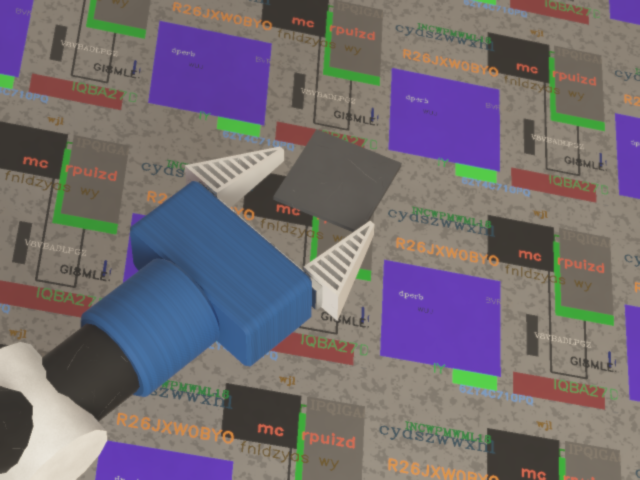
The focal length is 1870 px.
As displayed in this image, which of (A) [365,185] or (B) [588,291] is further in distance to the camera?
(B) [588,291]

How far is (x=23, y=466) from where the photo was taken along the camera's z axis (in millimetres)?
1111

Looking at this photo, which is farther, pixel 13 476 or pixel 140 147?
pixel 140 147

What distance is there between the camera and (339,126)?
1.506 m

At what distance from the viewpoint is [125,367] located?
3.792 feet

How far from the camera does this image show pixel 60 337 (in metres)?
1.332

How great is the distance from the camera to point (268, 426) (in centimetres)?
133.1

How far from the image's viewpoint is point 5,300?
1.339m

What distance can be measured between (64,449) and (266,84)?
48.2cm

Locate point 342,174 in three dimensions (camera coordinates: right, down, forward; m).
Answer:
(0.015, -0.044, 1.264)

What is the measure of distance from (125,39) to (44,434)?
0.479 m

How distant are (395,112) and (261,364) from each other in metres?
0.278

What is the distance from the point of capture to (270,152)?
126.9 cm

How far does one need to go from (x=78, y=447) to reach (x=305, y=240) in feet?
1.161

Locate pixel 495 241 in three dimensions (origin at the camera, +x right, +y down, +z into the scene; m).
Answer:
(0.138, 0.001, 1.476)

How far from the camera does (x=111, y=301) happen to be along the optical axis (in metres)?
1.169
